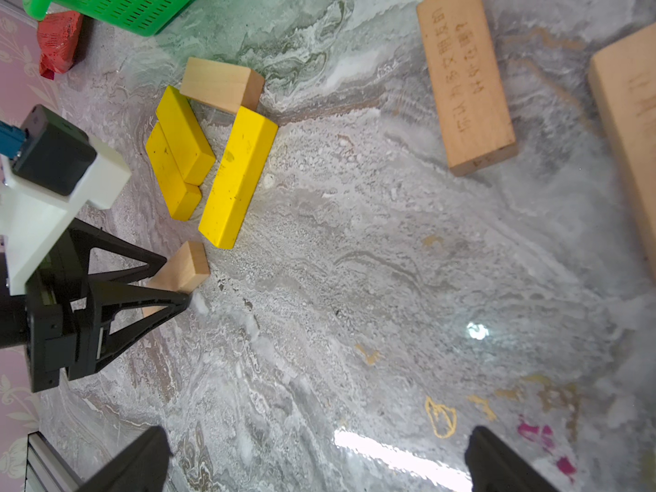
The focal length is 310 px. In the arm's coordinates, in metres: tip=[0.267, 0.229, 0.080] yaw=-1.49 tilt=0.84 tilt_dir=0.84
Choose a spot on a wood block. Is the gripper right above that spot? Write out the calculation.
Wood block: pixel (458, 46)
Spot straight below the gripper: (403, 395)
Gap right in the image ≈ 0.034 m
Gap up in the image ≈ 0.140 m
Image right, in the arm's axes = (cos(yaw), sin(yaw)) = (cos(-1.49), sin(-1.49)) = (0.081, -0.997)
Image up, in the arm's axes = (-sin(yaw), cos(yaw)) = (0.997, 0.081)
Move = gap right * image right + gap up * image up = 0.034 * (0.081, -0.997) + 0.140 * (0.997, 0.081) = (0.142, -0.023) m
Target = tip + move = (0.267, 0.229) + (0.142, -0.023) = (0.409, 0.206) m
Length of the move = sqrt(0.142^2 + (-0.023)^2) = 0.144 m
Lined up (within 0.02 m)? 0.144 >= 0.02, so no
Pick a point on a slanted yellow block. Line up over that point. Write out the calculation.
Slanted yellow block: pixel (189, 145)
Spot straight below the gripper: (403, 395)
Gap right in the image ≈ -0.168 m
Gap up in the image ≈ 0.160 m
Image right, in the arm's axes = (cos(yaw), sin(yaw)) = (cos(-1.49), sin(-1.49)) = (0.081, -0.997)
Image up, in the arm's axes = (-sin(yaw), cos(yaw)) = (0.997, 0.081)
Move = gap right * image right + gap up * image up = -0.168 * (0.081, -0.997) + 0.160 * (0.997, 0.081) = (0.146, 0.180) m
Target = tip + move = (0.267, 0.229) + (0.146, 0.180) = (0.413, 0.409) m
Length of the move = sqrt(0.146^2 + 0.180^2) = 0.232 m
Already lined up (within 0.02 m)? 0.232 >= 0.02, so no
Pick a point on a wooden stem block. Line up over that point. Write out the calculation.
Wooden stem block: pixel (226, 86)
Spot straight below the gripper: (403, 395)
Gap right in the image ≈ -0.122 m
Gap up in the image ≈ 0.188 m
Image right, in the arm's axes = (cos(yaw), sin(yaw)) = (cos(-1.49), sin(-1.49)) = (0.081, -0.997)
Image up, in the arm's axes = (-sin(yaw), cos(yaw)) = (0.997, 0.081)
Move = gap right * image right + gap up * image up = -0.122 * (0.081, -0.997) + 0.188 * (0.997, 0.081) = (0.178, 0.137) m
Target = tip + move = (0.267, 0.229) + (0.178, 0.137) = (0.445, 0.366) m
Length of the move = sqrt(0.178^2 + 0.137^2) = 0.225 m
Already lined up (within 0.02 m)? 0.225 >= 0.02, so no
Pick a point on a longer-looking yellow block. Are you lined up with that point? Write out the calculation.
Longer-looking yellow block: pixel (254, 132)
Spot straight below the gripper: (403, 395)
Gap right in the image ≈ -0.091 m
Gap up in the image ≈ 0.146 m
Image right, in the arm's axes = (cos(yaw), sin(yaw)) = (cos(-1.49), sin(-1.49)) = (0.081, -0.997)
Image up, in the arm's axes = (-sin(yaw), cos(yaw)) = (0.997, 0.081)
Move = gap right * image right + gap up * image up = -0.091 * (0.081, -0.997) + 0.146 * (0.997, 0.081) = (0.138, 0.103) m
Target = tip + move = (0.267, 0.229) + (0.138, 0.103) = (0.405, 0.332) m
Length of the move = sqrt(0.138^2 + 0.103^2) = 0.172 m
Lined up (within 0.02 m)? 0.172 >= 0.02, so no
